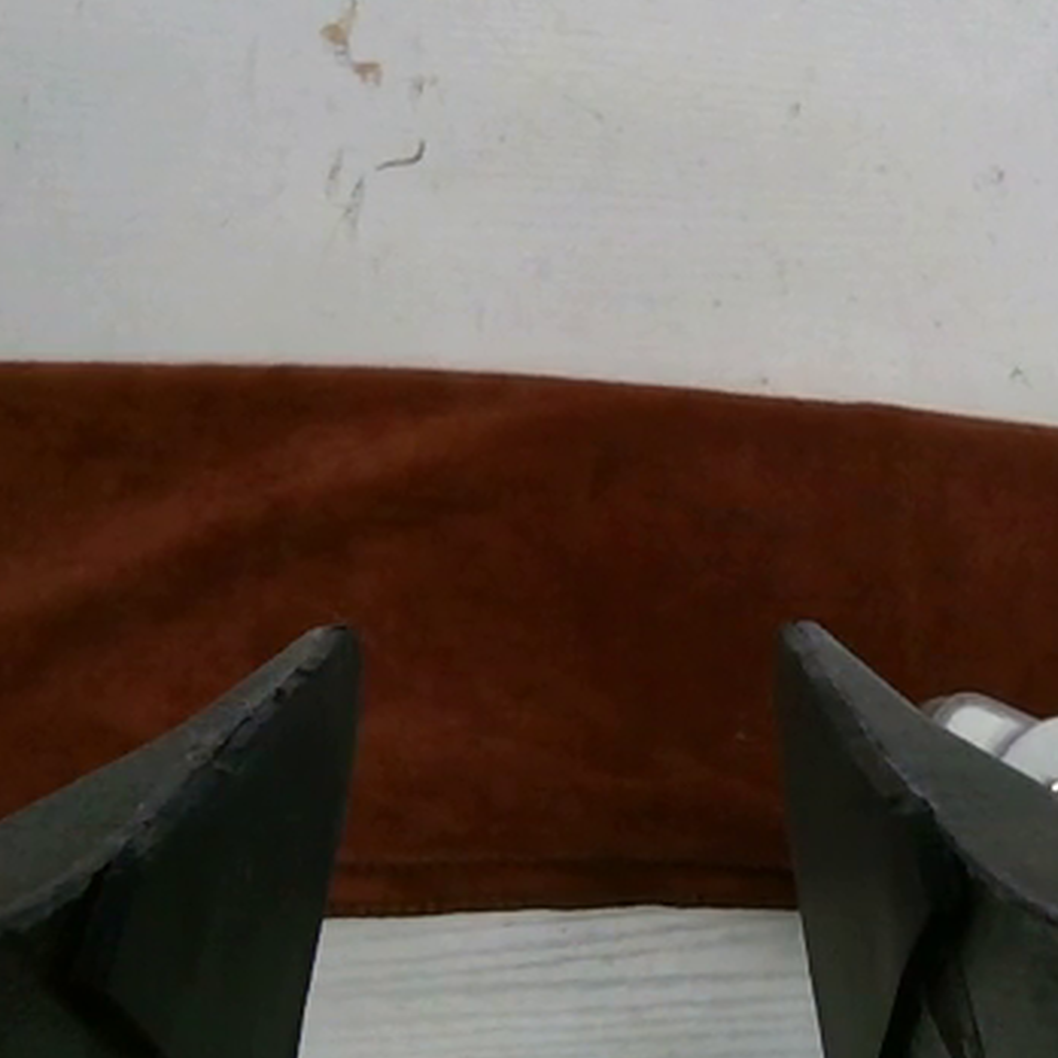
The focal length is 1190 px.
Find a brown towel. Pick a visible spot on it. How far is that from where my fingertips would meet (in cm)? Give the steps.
Where the fingertips would meet: at (568, 640), depth ≈ 14.8 cm
Brown towel: at (10, 563), depth ≈ 29.6 cm
Forward = object depth - fingertip depth = 29.6 - 14.8 = 14.8 cm
Right of the fingertips ≈ -14.9 cm
Down from the fingertips ≈ 0.6 cm
Distance = √(forward² + right² + down²) = √(14.8² + (-14.9)² + 0.6²) = 21.0 cm
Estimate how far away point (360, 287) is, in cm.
33.6
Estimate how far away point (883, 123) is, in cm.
39.0
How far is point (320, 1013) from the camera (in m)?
0.306
